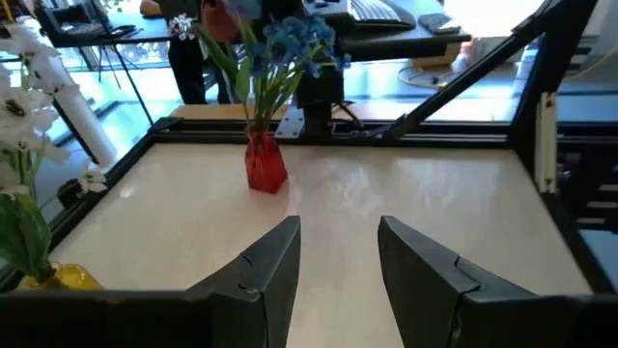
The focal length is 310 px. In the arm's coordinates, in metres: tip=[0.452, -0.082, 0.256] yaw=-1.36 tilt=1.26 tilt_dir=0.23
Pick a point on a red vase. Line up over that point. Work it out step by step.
Red vase: at (266, 173)
Spot straight below the gripper: below the picture
Gap right in the picture: about -0.099 m
Gap up in the picture: about 0.322 m
Picture right, in the arm's axes = (cos(yaw), sin(yaw)) = (cos(-1.36), sin(-1.36)) = (0.209, -0.978)
Picture up, in the arm's axes = (-sin(yaw), cos(yaw)) = (0.978, 0.209)
Move = gap right * picture right + gap up * picture up = -0.099 * (0.209, -0.978) + 0.322 * (0.978, 0.209) = (0.294, 0.164) m
New position = tip + move = (0.452, -0.082) + (0.294, 0.164) = (0.746, 0.082) m
Distance to move = sqrt(0.294^2 + 0.164^2) = 0.337 m
Lined up before the move (within 0.02 m)? 0.337 >= 0.02, so no
